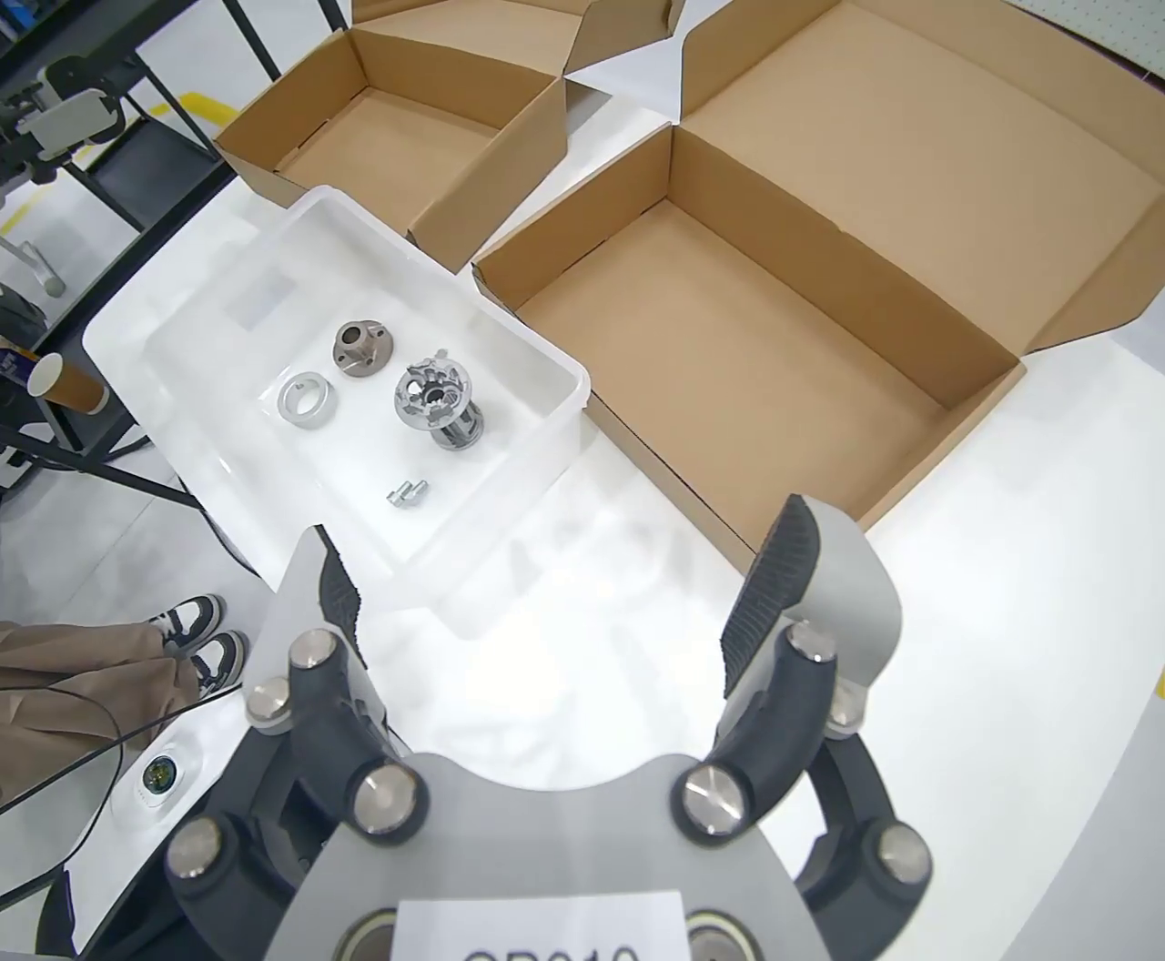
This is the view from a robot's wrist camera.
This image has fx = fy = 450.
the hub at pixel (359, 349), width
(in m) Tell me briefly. Measured across, the hub at pixel (359, 349) comes to 0.051 metres.
